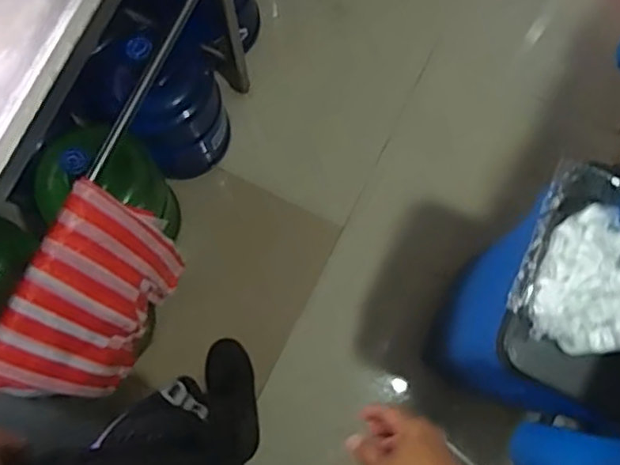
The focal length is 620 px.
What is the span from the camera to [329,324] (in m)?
1.676

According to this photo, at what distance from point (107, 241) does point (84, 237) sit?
0.141ft

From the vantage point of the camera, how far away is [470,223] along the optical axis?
163.7 centimetres

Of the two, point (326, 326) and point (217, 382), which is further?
point (326, 326)

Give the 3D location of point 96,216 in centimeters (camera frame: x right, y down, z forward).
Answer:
(-38.0, -2.9, 110.5)

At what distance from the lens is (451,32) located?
194.2cm

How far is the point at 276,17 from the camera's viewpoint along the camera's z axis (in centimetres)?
187.3

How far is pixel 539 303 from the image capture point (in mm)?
803

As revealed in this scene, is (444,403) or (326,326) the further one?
(326,326)

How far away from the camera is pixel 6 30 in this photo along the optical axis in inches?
33.34

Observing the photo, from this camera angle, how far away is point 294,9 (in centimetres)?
187.8

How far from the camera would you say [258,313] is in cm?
165.0

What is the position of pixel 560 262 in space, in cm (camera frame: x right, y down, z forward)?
(33.3, 3.9, 81.7)

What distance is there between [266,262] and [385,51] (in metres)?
0.720

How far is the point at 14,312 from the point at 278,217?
80.8 cm

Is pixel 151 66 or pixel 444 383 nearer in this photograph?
pixel 151 66

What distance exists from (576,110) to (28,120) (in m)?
1.583

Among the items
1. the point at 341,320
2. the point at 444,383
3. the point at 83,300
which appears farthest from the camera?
the point at 341,320

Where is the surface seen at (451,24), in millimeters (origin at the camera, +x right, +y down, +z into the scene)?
(445, -653, 1928)

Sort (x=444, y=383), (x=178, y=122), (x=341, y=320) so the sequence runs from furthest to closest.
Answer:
(x=341, y=320) → (x=444, y=383) → (x=178, y=122)

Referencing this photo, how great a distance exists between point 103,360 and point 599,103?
4.911ft

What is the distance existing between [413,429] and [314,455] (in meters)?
0.990

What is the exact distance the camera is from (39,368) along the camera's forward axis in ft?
3.553
